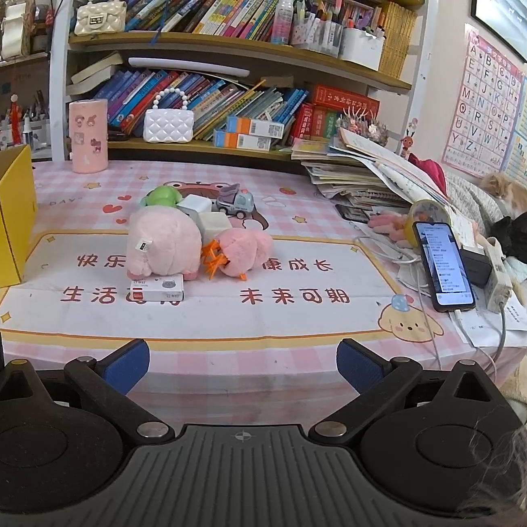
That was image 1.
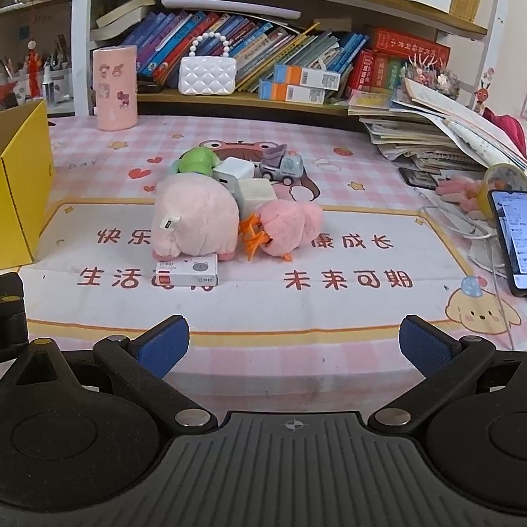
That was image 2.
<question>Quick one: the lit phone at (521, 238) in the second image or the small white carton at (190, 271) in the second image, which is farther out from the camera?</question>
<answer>the lit phone</answer>
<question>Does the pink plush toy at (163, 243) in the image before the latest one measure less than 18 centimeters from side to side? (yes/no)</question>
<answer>yes</answer>
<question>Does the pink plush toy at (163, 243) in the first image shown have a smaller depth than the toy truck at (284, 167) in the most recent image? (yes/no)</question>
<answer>yes</answer>
